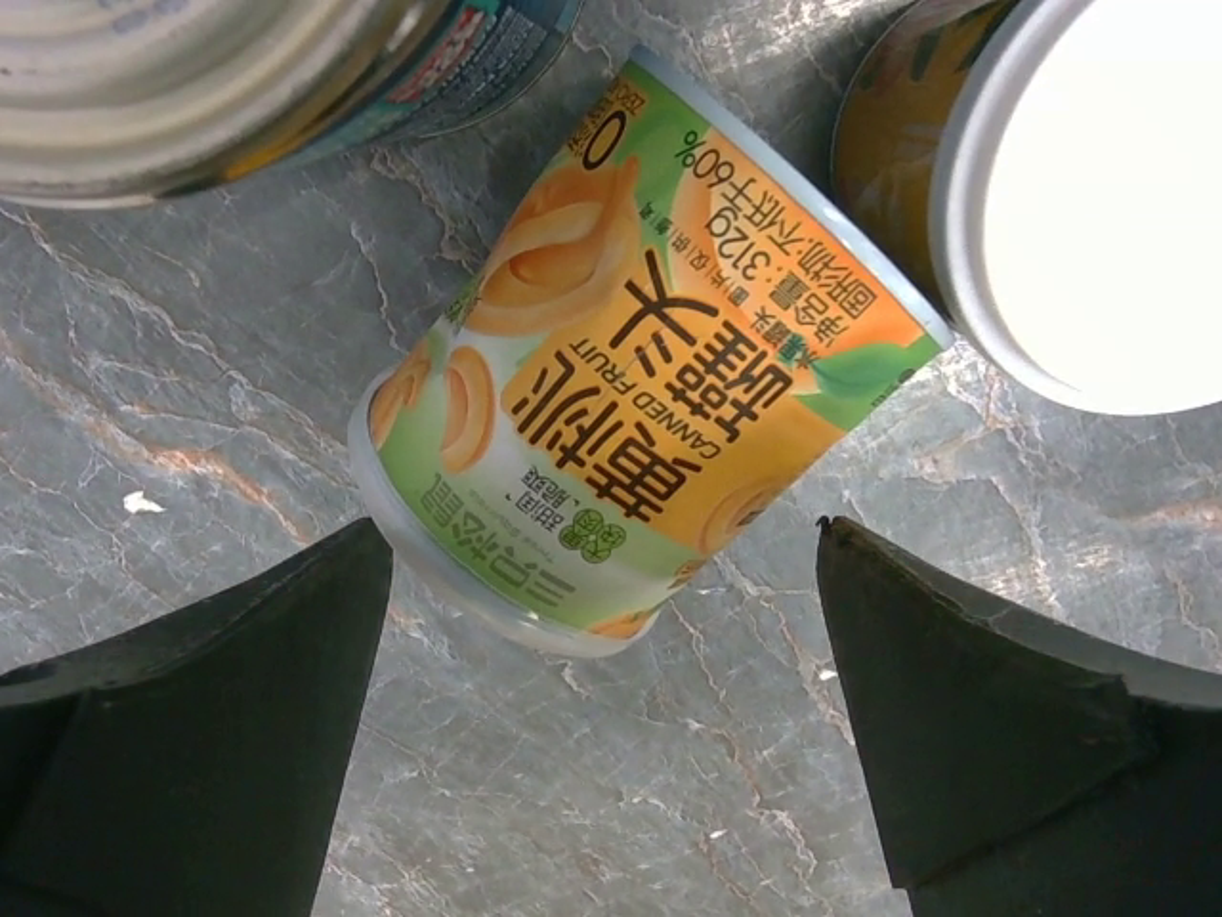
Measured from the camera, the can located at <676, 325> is 0.105 m away.
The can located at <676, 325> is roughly 0.084 m across.
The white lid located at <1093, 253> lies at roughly 0.097 m from the camera.
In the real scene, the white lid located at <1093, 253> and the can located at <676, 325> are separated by 0.055 m, point to point.
